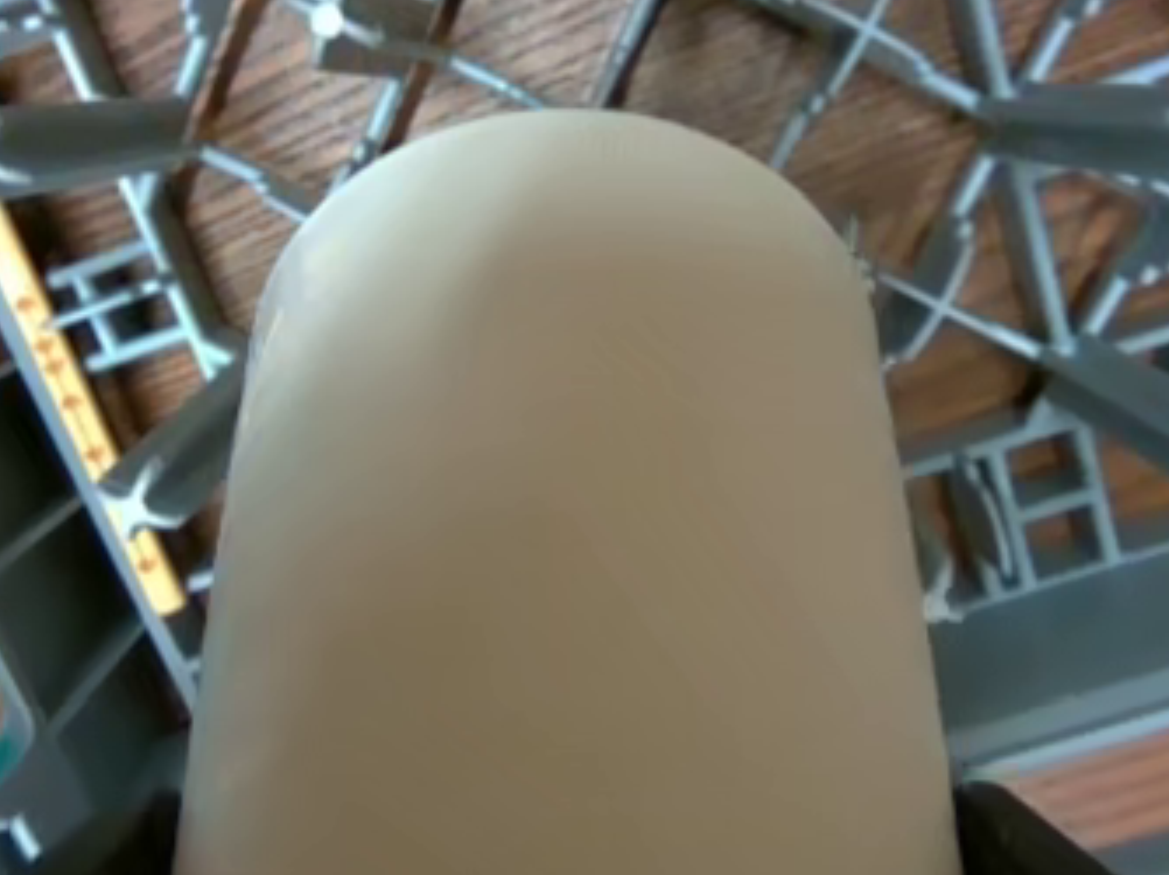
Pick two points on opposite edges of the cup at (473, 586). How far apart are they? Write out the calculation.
Actual span: about 5.7 cm
Edge pixels: (215, 586), (918, 586)
Span in pixels = 918 - 215 = 703 px
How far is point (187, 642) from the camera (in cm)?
25.4
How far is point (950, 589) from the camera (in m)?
0.253
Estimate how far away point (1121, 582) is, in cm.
23.8
